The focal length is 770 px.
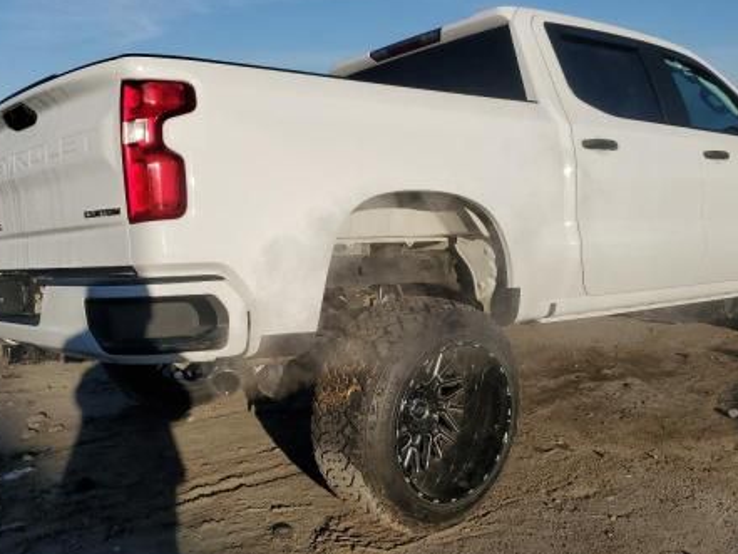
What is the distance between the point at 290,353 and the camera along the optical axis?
250 cm

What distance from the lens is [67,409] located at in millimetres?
4394

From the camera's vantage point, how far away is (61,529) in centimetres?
284

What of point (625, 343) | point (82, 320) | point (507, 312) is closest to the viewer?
point (82, 320)

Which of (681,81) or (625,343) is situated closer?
(681,81)

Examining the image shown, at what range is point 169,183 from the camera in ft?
7.61

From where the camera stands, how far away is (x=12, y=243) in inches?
124

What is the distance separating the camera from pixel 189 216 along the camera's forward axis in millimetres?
2315

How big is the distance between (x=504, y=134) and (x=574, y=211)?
517 mm

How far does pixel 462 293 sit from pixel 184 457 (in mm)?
1478

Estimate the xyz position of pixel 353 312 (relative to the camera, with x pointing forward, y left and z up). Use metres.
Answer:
(2.84, 0.05, -0.13)

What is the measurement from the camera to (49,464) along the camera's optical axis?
139 inches

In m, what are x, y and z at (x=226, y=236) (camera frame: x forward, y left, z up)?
(2.36, 0.43, 0.12)

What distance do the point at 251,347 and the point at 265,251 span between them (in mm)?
300

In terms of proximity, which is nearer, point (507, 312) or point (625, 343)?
point (507, 312)

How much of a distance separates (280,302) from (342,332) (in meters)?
0.39

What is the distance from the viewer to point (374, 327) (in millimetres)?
2692

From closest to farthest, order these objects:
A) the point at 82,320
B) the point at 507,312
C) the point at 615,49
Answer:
the point at 82,320 → the point at 507,312 → the point at 615,49

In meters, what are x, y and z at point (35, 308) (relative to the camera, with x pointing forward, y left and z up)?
(2.92, 1.24, -0.12)

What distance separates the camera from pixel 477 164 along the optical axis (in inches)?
117

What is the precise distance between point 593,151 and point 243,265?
72.0 inches

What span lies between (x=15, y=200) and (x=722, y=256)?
136 inches

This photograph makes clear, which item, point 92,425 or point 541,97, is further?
point 92,425
